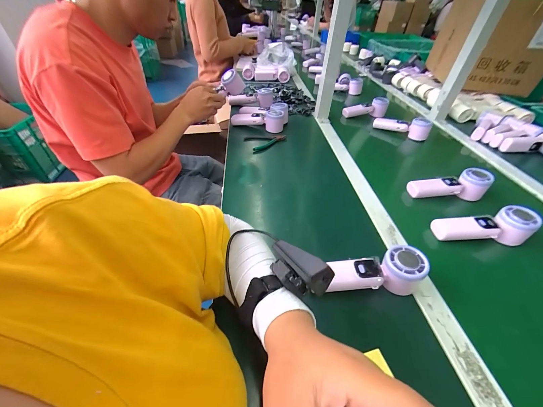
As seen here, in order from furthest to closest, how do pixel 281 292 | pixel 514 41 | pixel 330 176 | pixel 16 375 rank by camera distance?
pixel 514 41 > pixel 330 176 > pixel 281 292 > pixel 16 375

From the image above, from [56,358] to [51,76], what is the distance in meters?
0.516

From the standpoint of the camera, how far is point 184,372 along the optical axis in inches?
6.88

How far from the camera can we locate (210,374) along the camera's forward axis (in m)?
0.190

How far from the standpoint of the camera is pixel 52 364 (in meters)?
0.127

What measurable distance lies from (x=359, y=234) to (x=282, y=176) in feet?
0.819

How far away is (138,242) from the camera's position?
7.30 inches

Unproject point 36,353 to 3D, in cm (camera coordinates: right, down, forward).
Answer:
(-12.4, 7.9, 12.4)

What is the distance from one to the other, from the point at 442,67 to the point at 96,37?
1.357 meters

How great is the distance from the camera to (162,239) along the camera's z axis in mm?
202

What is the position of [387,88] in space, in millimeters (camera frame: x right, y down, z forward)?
(576, -568, 1161)

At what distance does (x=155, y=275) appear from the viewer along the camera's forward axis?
0.197 m

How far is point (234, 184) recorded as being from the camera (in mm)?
541

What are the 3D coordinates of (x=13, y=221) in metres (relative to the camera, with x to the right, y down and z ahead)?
(-0.157, 0.011, 0.143)

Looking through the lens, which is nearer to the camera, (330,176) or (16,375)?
(16,375)

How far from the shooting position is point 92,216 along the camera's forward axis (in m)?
0.167

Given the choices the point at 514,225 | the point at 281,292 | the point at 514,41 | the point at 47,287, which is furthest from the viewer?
the point at 514,41

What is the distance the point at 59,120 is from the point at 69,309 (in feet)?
1.638

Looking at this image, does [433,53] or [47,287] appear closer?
[47,287]

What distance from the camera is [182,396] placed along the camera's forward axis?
16.6cm

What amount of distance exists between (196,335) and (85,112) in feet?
1.666

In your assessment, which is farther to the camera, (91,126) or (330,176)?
(330,176)

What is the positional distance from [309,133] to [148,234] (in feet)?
2.219
